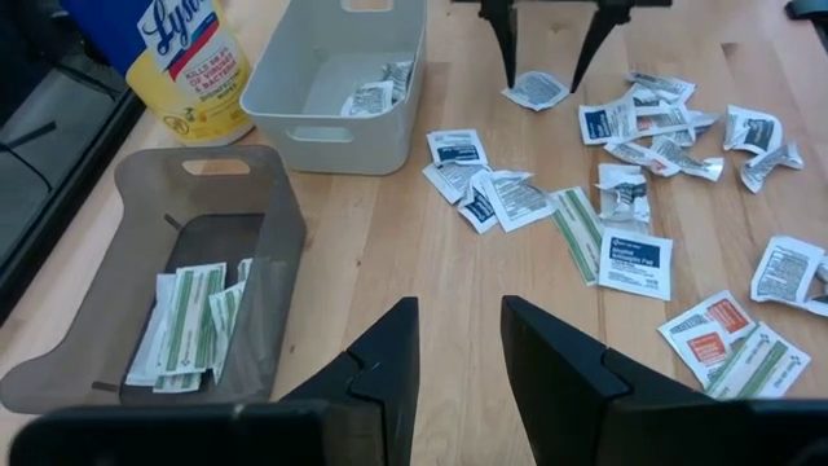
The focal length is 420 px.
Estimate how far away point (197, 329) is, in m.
0.315
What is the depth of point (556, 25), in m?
0.478
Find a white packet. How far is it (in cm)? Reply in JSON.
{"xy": [760, 166], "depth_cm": 34.6}
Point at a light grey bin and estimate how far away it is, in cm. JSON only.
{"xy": [334, 43], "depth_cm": 47.8}
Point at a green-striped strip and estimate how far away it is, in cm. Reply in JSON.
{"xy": [752, 388], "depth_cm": 26.4}
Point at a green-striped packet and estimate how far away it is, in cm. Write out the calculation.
Pixel: (576, 219)
Endpoints: (566, 242), (602, 224)
Apparent size = √((602 - 566)² + (242 - 224)²) = 40 px
True size ≈ 3.4 cm
Depth = focal length · true size / apparent size = 420 · 3.4 / 40 = 35.7 cm
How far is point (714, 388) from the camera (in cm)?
26.8
